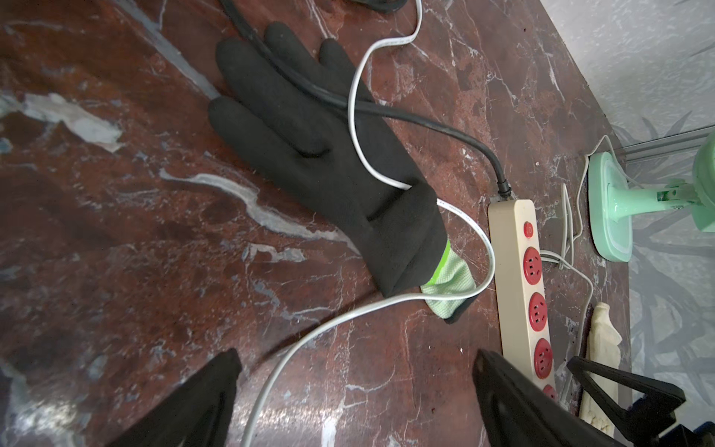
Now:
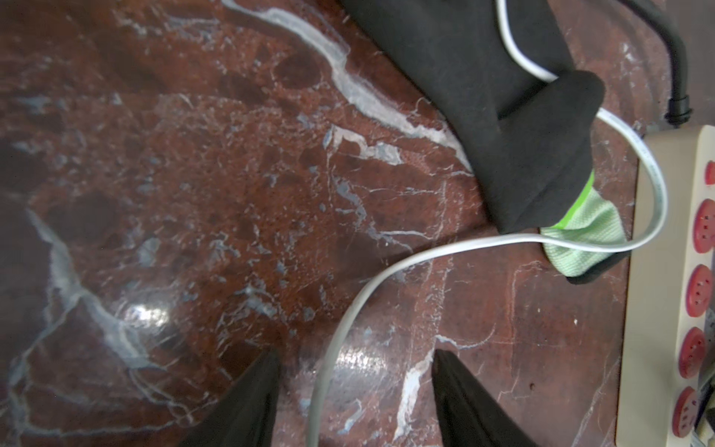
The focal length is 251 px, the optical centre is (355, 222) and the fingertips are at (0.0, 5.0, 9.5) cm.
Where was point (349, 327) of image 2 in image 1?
[268, 393]
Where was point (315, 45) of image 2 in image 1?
[232, 191]
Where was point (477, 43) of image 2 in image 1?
[345, 180]
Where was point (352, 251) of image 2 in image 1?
[270, 332]
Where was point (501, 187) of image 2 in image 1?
[379, 266]
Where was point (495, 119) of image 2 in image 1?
[366, 223]
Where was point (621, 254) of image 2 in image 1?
[472, 298]
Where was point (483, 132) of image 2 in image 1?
[359, 232]
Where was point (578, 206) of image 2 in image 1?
[442, 267]
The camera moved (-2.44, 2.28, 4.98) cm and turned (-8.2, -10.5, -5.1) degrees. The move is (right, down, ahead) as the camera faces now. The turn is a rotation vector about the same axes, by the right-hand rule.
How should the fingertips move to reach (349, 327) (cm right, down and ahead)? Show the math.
Match in image 1: (268, 393)
Lens distortion: small
Without the rotation = (268, 393) rotated by (8.2, 10.5, 5.1) degrees = (310, 333)
Disparity in x = 310 - 349 = -39 px
Pixels from centre = 310 - 355 = -45 px
Depth = (focal length * move right - pixels from centre * move ahead) / disparity = (251 * (-2.44) - (-45) * 4.98) / (-39) = (-612.44 - (-224.1)) / (-39) = -388.34 / (-39) = 10.0 cm
Right of the camera: about -0.3 cm
Down from the camera: about 3.9 cm
Offset = (right, down, depth) - fingertips = (-0.3, 3.9, 10.0) - (0.0, 5.0, 9.5) = (-0.3, -1.1, 0.5) cm
Is that point where the fingertips would close? maybe
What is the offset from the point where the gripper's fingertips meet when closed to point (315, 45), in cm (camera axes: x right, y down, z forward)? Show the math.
Match in image 1: (232, 191)
Lens distortion: small
Without the rotation = (232, 191) rotated by (8.2, 10.5, 5.1) degrees = (287, 148)
Disparity in y = 148 - 45 = 103 px
Pixels from centre = 148 - 222 = -74 px
Depth = (focal length * move down - pixels from centre * move ahead) / disparity = (251 * 2.28 - (-74) * 4.98) / 103 = (572.28 - (-368.52)) / 103 = 940.8 / 103 = 9.1 cm
Right of the camera: about -1.5 cm
Down from the camera: about -6.1 cm
Offset = (right, down, depth) - fingertips = (-1.5, -6.1, 9.1) - (0.0, 5.0, 9.5) = (-1.5, -11.1, -0.4) cm
Is that point where the fingertips would close? no
